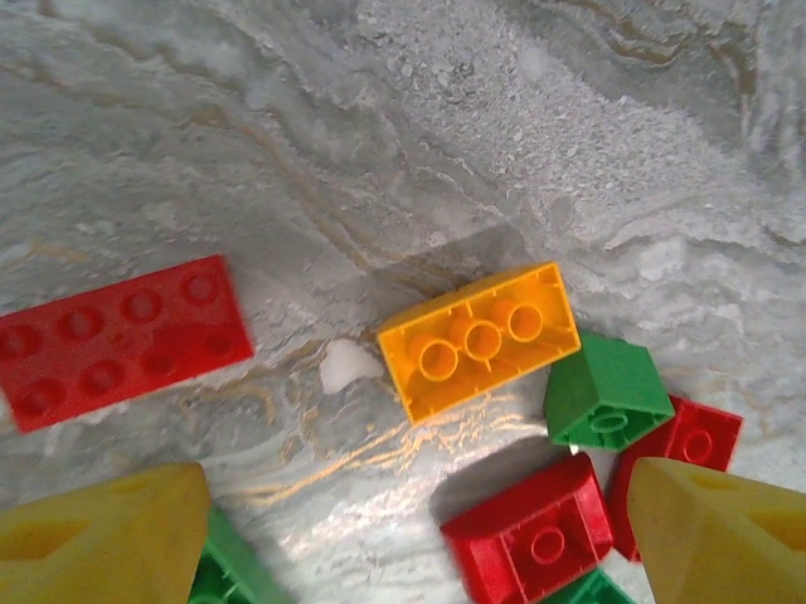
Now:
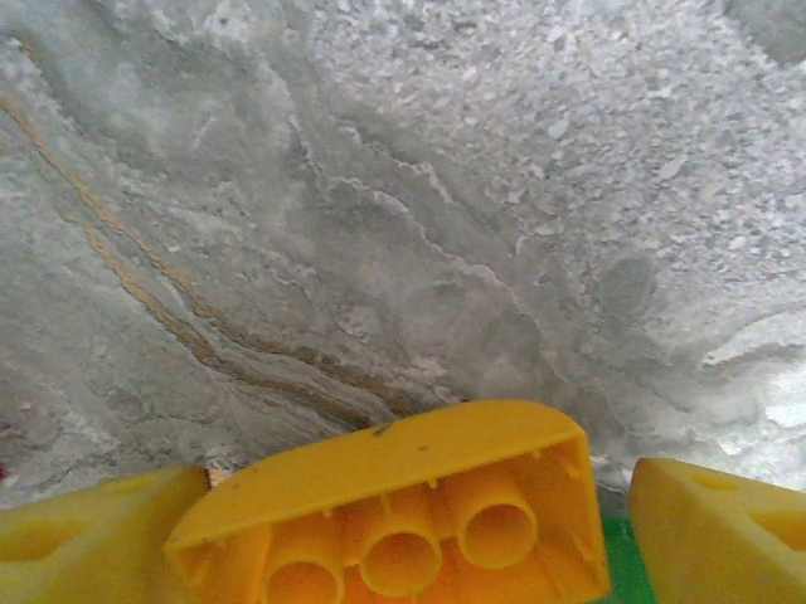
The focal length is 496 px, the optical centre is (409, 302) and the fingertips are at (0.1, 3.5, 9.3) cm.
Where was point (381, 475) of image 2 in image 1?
[466, 294]
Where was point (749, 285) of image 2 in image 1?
[619, 206]
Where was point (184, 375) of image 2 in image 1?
[350, 276]
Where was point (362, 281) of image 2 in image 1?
[435, 218]
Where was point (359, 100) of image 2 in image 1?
[427, 129]
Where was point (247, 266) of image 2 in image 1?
[379, 214]
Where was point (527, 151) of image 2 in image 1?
[505, 148]
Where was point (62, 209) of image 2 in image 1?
[289, 192]
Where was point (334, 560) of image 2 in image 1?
[451, 342]
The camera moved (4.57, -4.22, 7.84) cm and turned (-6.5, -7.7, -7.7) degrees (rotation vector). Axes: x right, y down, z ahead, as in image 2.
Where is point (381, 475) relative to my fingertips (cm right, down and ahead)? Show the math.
Same point in image 1: (466, 294)
Lens distortion: small
Corrected for the turn = (466, 294) rotated by (6.5, 7.7, 7.7) degrees = (540, 249)
Shift in y = 249 − 475 = -226 px
Pixels from centre = 249 − 302 = -53 px
Depth = (focal length × move down − pixels from centre × move ahead) ÷ shift = (496 × (-4.22) − (-53) × 7.84) ÷ (-226) = (-2093.12 − (-415.52)) ÷ (-226) = -1677.6 ÷ (-226) = 7.4 cm
Right of the camera = (x − centre x) × depth ÷ focal length = (381 − 409) × 7.4 ÷ 496 = -0.4 cm
Down from the camera = (y − centre y) × depth ÷ focal length = (475 − 302) × 7.4 ÷ 496 = 2.6 cm
From the fingertips = (right, down, depth) − fingertips = (-0.4, 2.6, 7.4) − (0.1, 3.5, 9.3) = (-0.5, -0.9, -1.9) cm
Between the fingers? maybe
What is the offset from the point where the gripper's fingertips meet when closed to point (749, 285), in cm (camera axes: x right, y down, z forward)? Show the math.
Same point in image 1: (619, 206)
Lens distortion: small
Corrected for the turn = (619, 206) rotated by (6.5, 7.7, 7.7) degrees = (726, 174)
Shift in y = 174 − 285 = -111 px
Pixels from centre = 174 − 302 = -128 px
Depth = (focal length × move down − pixels from centre × move ahead) ÷ shift = (496 × (-4.22) − (-128) × 7.84) ÷ (-111) = (-2093.12 − (-1003.52)) ÷ (-111) = -1089.6 ÷ (-111) = 9.8 cm
Right of the camera = (x − centre x) × depth ÷ focal length = (749 − 409) × 9.8 ÷ 496 = 6.7 cm
Down from the camera = (y − centre y) × depth ÷ focal length = (285 − 302) × 9.8 ÷ 496 = -0.3 cm
From the fingertips = (right, down, depth) − fingertips = (6.7, -0.3, 9.8) − (0.1, 3.5, 9.3) = (6.6, -3.8, 0.5) cm
Between the fingers? no
